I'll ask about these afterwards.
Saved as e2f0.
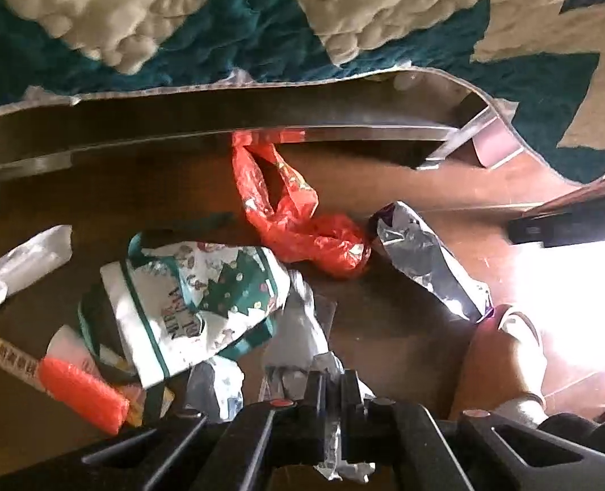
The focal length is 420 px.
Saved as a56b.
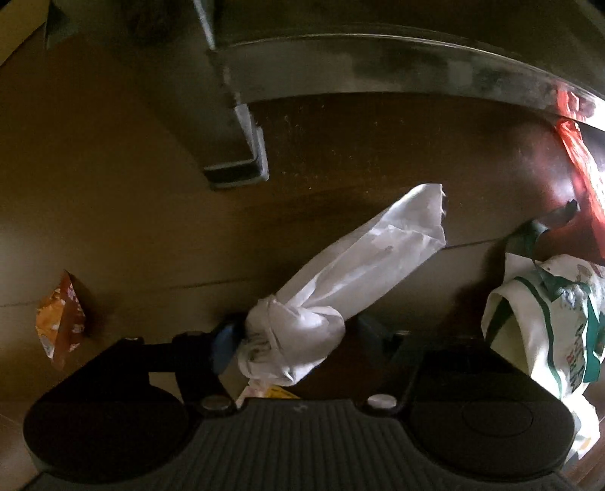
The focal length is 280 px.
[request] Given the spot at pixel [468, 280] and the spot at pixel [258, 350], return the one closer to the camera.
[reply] spot at pixel [258, 350]
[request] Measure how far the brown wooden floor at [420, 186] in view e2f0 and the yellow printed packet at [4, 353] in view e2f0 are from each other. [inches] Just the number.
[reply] 22.1
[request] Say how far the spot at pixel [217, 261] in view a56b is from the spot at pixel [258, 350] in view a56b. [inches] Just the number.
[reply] 2.5
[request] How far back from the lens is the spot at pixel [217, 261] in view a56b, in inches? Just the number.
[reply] 6.5
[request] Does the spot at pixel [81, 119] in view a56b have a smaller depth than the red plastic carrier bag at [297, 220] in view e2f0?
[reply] yes
